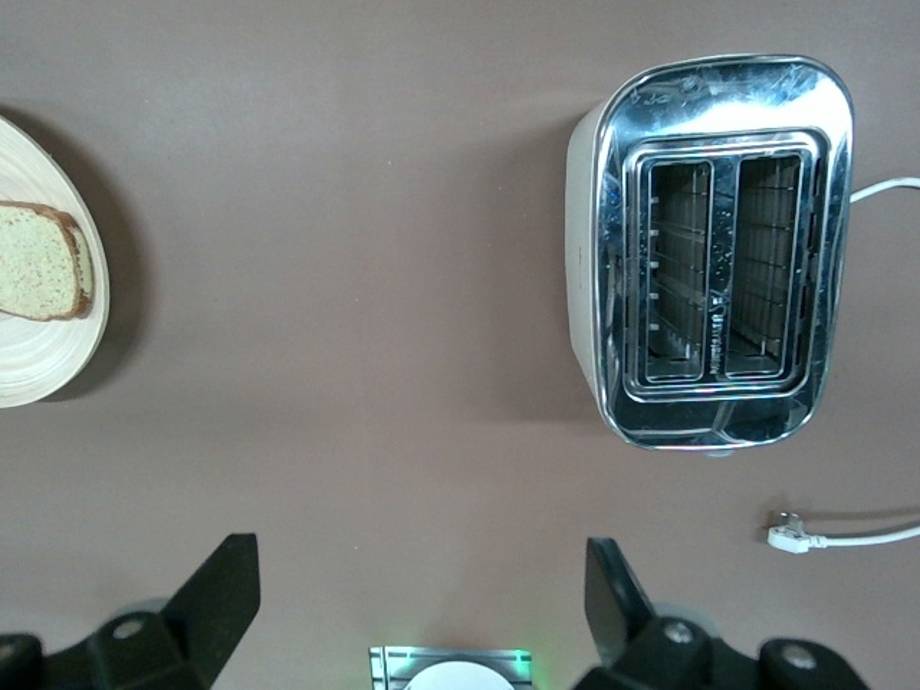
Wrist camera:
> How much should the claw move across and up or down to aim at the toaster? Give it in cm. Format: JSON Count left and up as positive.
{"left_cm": -17, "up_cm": 10}
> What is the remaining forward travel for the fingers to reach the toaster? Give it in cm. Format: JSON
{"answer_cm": 19}
